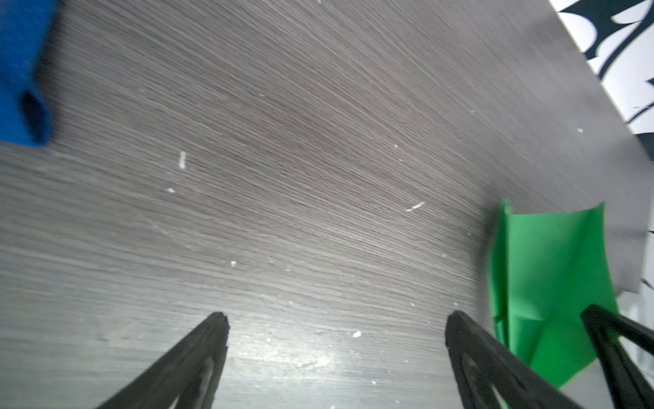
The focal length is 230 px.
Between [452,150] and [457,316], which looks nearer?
[457,316]

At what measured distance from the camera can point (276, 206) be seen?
0.161 meters

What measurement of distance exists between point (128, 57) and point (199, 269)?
4.68 inches

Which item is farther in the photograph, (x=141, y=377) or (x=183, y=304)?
(x=183, y=304)

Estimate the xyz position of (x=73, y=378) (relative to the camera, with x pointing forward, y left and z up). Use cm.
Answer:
(11.9, 13.6, -8.9)

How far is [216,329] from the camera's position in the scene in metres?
0.088

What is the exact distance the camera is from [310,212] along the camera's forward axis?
0.564ft

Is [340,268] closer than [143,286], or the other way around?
[143,286]

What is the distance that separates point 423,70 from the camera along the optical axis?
21.8cm

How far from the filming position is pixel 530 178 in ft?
0.985

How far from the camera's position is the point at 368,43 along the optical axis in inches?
7.52

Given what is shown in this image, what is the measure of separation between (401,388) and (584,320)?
16.0 centimetres

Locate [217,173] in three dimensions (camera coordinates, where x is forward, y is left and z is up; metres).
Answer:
(0.145, 0.075, 0.013)

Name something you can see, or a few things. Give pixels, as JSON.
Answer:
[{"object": "plane", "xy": [552, 283]}, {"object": "blue cloth cap", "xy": [21, 71]}]

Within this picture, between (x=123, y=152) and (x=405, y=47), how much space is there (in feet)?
0.735

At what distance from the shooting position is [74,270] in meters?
0.118

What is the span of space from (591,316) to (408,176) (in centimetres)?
17.4

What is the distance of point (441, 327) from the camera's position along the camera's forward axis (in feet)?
0.766
